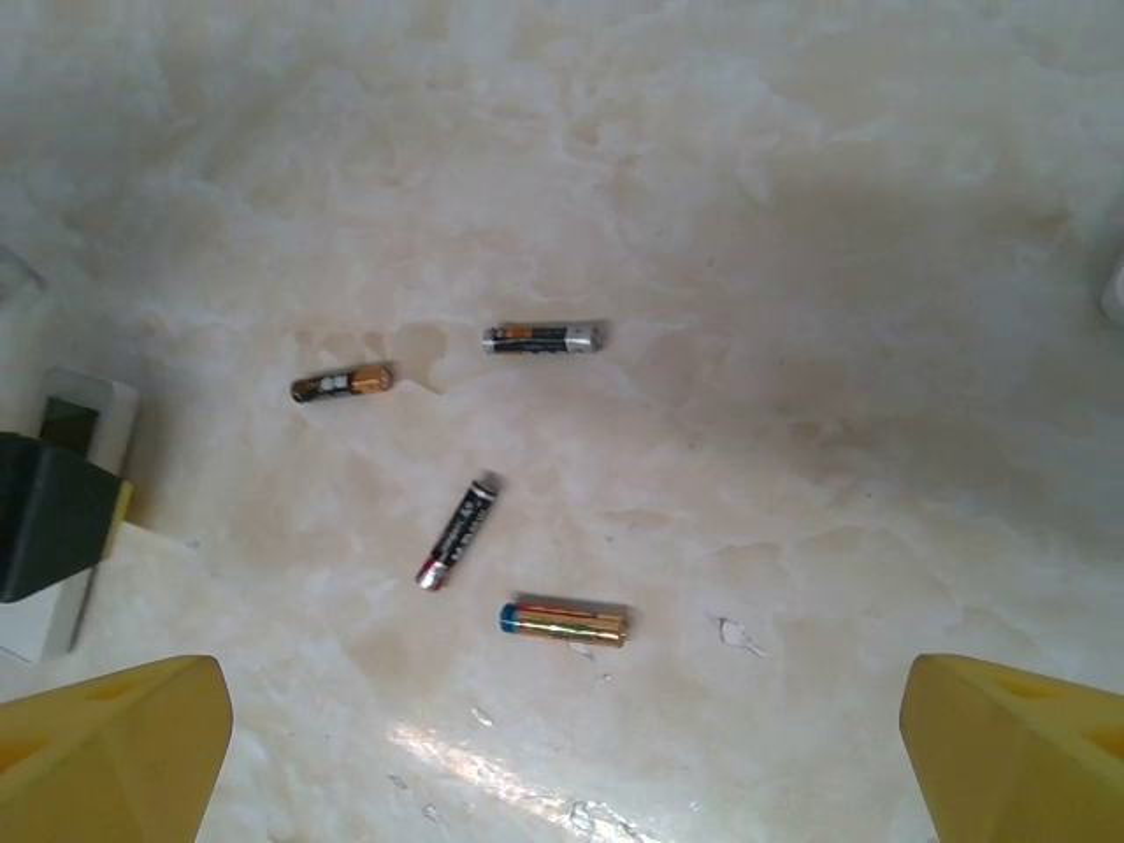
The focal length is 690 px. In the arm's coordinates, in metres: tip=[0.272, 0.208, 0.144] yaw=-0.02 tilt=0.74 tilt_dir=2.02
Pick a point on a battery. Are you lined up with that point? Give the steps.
Battery: at (475, 508)
Spot straight below the gripper: (725, 618)
Gap right in the picture ≈ -0.086 m
Gap up in the picture ≈ 0.036 m
Picture right, in the arm's axes = (cos(yaw), sin(yaw)) = (cos(-0.02), sin(-0.02)) = (1.000, -0.020)
Picture up, in the arm's axes = (-sin(yaw), cos(yaw)) = (0.020, 1.000)
Move = gap right × picture right + gap up × picture up = -0.086 × (1.000, -0.020) + 0.036 × (0.020, 1.000) = (-0.085, 0.038) m
Target = tip + move = (0.272, 0.208) + (-0.085, 0.038) = (0.187, 0.246) m
Length of the move = √((-0.085)² + 0.038²) = 0.093 m
Lined up (within 0.02 m)? 0.093 ≥ 0.02, so no
